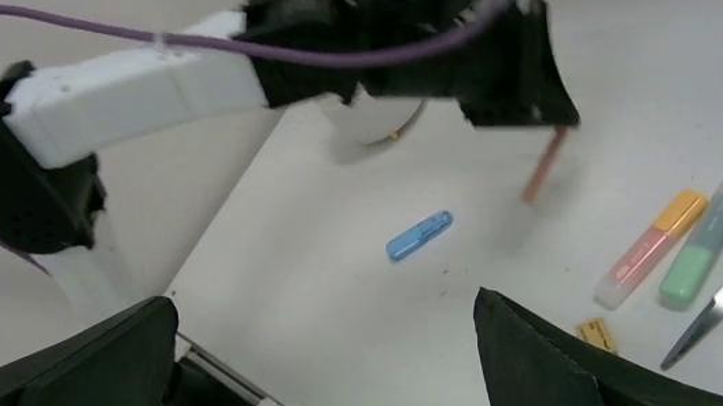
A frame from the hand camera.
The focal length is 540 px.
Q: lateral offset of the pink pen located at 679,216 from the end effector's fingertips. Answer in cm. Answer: right 28.2
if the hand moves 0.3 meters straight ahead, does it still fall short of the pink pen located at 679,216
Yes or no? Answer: no
